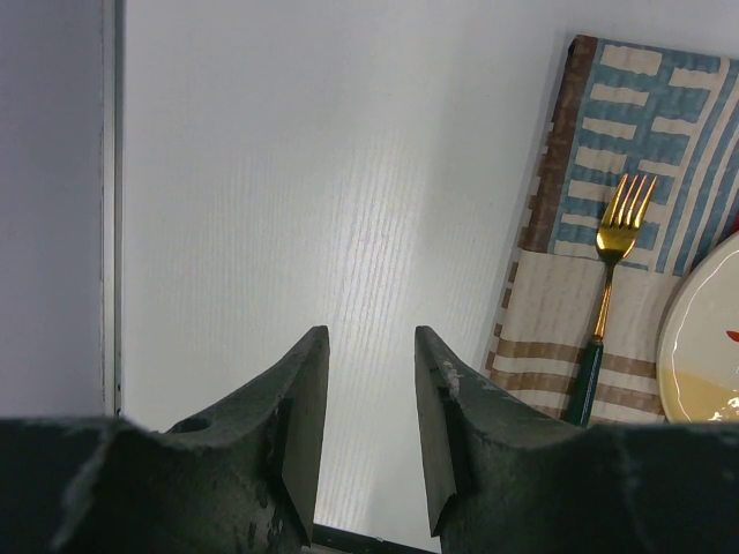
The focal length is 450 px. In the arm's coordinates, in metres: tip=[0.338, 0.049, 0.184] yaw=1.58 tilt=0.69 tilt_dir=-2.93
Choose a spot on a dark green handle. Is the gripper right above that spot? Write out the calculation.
Dark green handle: at (583, 391)
Where the gripper would land: (411, 254)
Error right in the image ≈ 0.120 m
Error up in the image ≈ -0.093 m
Image right, in the arm's axes = (cos(yaw), sin(yaw)) = (cos(1.58), sin(1.58)) = (-0.009, 1.000)
Image up, in the arm's axes = (-sin(yaw), cos(yaw)) = (-1.000, -0.009)
Move = error right · image right + error up · image up = 0.120 · (-0.009, 1.000) + (-0.093) · (-1.000, -0.009) = (0.092, 0.121) m
Target = tip + move = (0.338, 0.049) + (0.092, 0.121) = (0.430, 0.170) m
Length of the move = √(0.092² + 0.121²) = 0.152 m
Lined up (within 0.02 m)? 0.152 ≥ 0.02, so no
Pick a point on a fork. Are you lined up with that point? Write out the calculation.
Fork: at (621, 219)
Where the gripper would land: (411, 254)
Error right in the image ≈ 0.134 m
Error up in the image ≈ 0.025 m
Image right, in the arm's axes = (cos(yaw), sin(yaw)) = (cos(1.58), sin(1.58)) = (-0.009, 1.000)
Image up, in the arm's axes = (-sin(yaw), cos(yaw)) = (-1.000, -0.009)
Move = error right · image right + error up · image up = 0.134 · (-0.009, 1.000) + 0.025 · (-1.000, -0.009) = (-0.026, 0.134) m
Target = tip + move = (0.338, 0.049) + (-0.026, 0.134) = (0.312, 0.183) m
Length of the move = √((-0.026)² + 0.134²) = 0.136 m
Lined up (within 0.02 m)? 0.136 ≥ 0.02, so no
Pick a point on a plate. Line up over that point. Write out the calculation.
Plate: at (699, 341)
Where the gripper would land: (411, 254)
Error right in the image ≈ 0.189 m
Error up in the image ≈ -0.053 m
Image right, in the arm's axes = (cos(yaw), sin(yaw)) = (cos(1.58), sin(1.58)) = (-0.009, 1.000)
Image up, in the arm's axes = (-sin(yaw), cos(yaw)) = (-1.000, -0.009)
Move = error right · image right + error up · image up = 0.189 · (-0.009, 1.000) + (-0.053) · (-1.000, -0.009) = (0.051, 0.189) m
Target = tip + move = (0.338, 0.049) + (0.051, 0.189) = (0.389, 0.238) m
Length of the move = √(0.051² + 0.189²) = 0.196 m
Lined up before moving (within 0.02 m)? 0.196 ≥ 0.02, so no
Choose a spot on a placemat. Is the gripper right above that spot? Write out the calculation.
Placemat: at (648, 110)
Where the gripper would land: (411, 254)
Error right in the image ≈ 0.141 m
Error up in the image ≈ 0.091 m
Image right, in the arm's axes = (cos(yaw), sin(yaw)) = (cos(1.58), sin(1.58)) = (-0.009, 1.000)
Image up, in the arm's axes = (-sin(yaw), cos(yaw)) = (-1.000, -0.009)
Move = error right · image right + error up · image up = 0.141 · (-0.009, 1.000) + 0.091 · (-1.000, -0.009) = (-0.092, 0.140) m
Target = tip + move = (0.338, 0.049) + (-0.092, 0.140) = (0.246, 0.189) m
Length of the move = √((-0.092)² + 0.140²) = 0.168 m
Lined up (within 0.02 m)? 0.168 ≥ 0.02, so no
